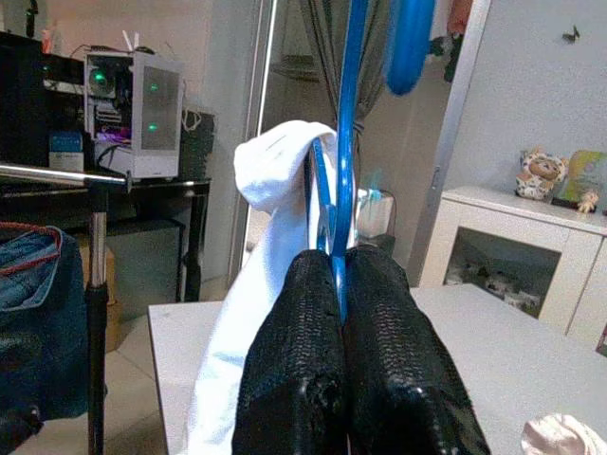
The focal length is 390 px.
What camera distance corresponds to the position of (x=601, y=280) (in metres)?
0.909

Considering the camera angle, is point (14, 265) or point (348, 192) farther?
point (14, 265)

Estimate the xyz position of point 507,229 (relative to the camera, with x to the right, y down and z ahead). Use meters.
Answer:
(0.537, 0.013, 1.000)

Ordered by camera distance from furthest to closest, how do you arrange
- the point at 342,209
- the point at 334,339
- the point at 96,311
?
the point at 96,311 > the point at 342,209 > the point at 334,339

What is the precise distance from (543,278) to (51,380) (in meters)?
1.122

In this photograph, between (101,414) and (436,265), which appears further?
(436,265)

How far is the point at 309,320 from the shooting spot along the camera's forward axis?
0.064 metres

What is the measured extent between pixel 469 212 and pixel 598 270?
1.037ft

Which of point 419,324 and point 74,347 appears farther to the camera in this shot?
point 74,347

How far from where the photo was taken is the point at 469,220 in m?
1.047

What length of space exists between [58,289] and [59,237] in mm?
89

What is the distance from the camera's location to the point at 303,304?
6.8 centimetres

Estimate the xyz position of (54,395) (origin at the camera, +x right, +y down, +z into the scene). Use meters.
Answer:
(-0.454, 0.312, 0.700)

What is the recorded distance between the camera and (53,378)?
2.272 feet

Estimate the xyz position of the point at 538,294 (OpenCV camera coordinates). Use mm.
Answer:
(614, 181, 996)

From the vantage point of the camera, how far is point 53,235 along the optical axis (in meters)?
0.666

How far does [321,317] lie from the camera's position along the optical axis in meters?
0.066

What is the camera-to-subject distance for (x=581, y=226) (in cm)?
91.9

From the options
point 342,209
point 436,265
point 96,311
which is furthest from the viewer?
point 436,265

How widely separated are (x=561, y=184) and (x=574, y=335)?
48.9 cm

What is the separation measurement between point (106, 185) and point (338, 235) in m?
0.536

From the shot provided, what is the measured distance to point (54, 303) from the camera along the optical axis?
2.135 feet

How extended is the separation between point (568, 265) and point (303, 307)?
3.587 feet
